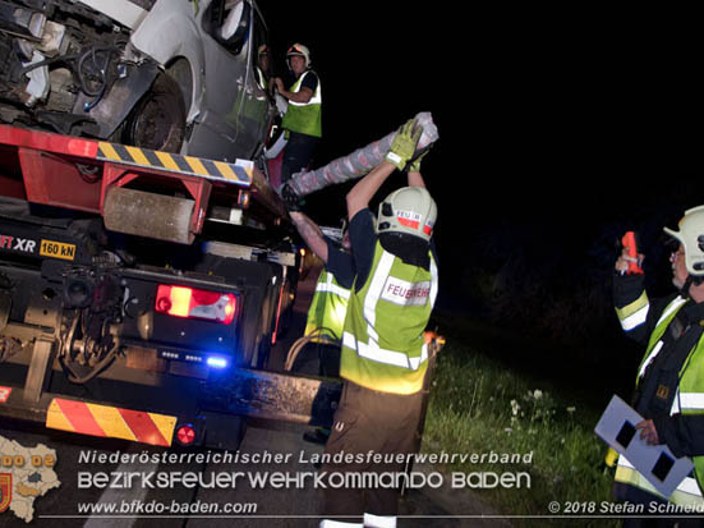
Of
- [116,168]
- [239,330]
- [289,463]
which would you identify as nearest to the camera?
[116,168]

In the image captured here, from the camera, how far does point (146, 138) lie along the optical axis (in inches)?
143

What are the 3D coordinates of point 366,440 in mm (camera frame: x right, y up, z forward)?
(76, -961, 2979)

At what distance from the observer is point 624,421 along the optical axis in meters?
2.90

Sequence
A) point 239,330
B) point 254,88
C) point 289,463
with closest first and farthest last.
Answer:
point 239,330 → point 289,463 → point 254,88

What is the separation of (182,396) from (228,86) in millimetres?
2644

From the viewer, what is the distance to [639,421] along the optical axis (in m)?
2.83

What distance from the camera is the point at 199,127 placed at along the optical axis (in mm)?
4241

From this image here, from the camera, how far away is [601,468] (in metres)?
4.90

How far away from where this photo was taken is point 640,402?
301 centimetres

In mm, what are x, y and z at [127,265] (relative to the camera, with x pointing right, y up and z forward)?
(-1448, -8, 3504)

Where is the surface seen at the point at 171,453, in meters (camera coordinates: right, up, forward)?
(-1.31, -1.37, 3.96)

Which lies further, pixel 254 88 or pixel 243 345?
pixel 254 88

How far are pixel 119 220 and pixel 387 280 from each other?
4.65 feet

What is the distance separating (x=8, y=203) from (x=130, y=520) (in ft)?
6.90

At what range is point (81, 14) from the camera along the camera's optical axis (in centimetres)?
293

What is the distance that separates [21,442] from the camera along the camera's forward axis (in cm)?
366

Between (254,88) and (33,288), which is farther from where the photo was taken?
(254,88)

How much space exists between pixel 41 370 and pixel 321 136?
150 inches

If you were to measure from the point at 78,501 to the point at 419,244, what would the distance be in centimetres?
244

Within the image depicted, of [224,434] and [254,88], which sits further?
[254,88]

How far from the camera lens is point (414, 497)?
13.3 ft

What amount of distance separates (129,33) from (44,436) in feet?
9.07
